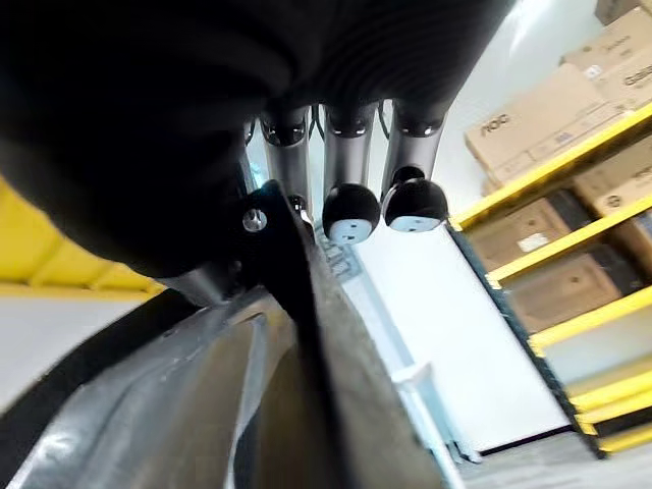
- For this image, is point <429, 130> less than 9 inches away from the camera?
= Yep.
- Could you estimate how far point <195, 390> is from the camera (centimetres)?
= 7.1
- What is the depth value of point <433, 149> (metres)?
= 0.116
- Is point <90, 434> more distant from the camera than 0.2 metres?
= Nope.
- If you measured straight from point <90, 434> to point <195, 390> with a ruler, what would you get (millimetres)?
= 39
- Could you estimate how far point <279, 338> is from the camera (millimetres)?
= 62
